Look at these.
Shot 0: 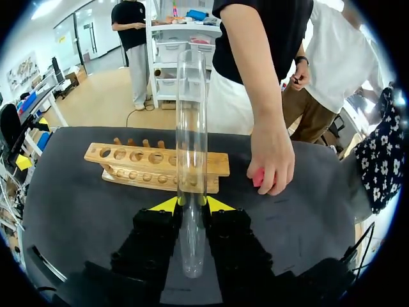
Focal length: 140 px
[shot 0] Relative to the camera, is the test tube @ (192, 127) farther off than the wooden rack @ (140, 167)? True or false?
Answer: false
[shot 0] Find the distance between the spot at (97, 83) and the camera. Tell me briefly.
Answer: About 82.0 inches.
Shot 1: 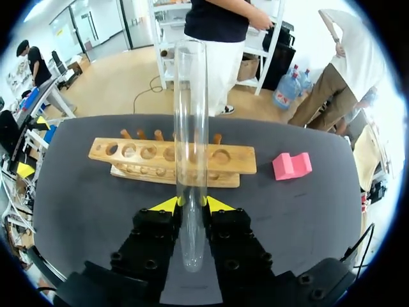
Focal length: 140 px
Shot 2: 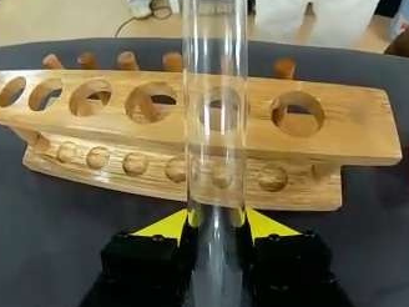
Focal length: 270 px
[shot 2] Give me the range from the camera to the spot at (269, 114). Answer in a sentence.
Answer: It's about 3.8 inches away.
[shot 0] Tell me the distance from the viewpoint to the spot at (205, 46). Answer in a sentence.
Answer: I'd say 36.3 inches.
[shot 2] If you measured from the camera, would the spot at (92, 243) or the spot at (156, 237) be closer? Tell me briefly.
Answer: The spot at (156, 237), it seems.
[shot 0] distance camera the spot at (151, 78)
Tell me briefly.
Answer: Roughly 49.3 inches.
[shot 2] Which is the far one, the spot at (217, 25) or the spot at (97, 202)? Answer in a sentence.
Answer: The spot at (97, 202) is further away.
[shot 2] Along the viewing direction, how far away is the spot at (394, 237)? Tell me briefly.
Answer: Depth: 5.6 inches.
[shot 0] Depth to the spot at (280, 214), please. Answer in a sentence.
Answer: It's about 8.6 inches away.
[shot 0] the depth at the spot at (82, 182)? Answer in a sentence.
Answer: The camera is 8.8 inches from the spot at (82, 182).
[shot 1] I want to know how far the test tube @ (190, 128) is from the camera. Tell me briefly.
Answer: 3.4 inches, roughly.
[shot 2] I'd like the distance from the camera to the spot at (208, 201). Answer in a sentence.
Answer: The camera is 3.6 inches from the spot at (208, 201).
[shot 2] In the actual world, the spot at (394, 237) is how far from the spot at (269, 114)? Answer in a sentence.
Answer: That's roughly 5.5 inches.
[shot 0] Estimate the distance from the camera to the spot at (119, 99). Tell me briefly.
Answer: About 66.6 inches.
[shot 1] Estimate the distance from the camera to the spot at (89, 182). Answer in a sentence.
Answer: It's roughly 8.6 inches from the lens.
